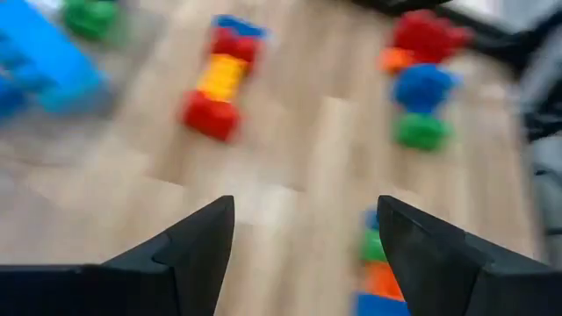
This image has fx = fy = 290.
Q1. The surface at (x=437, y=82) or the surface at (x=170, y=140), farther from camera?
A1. The surface at (x=437, y=82)

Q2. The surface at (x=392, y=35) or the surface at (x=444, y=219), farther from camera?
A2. The surface at (x=392, y=35)

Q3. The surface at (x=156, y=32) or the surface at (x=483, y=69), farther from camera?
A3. The surface at (x=483, y=69)

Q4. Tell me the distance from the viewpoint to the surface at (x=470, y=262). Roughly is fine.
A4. Roughly 6cm

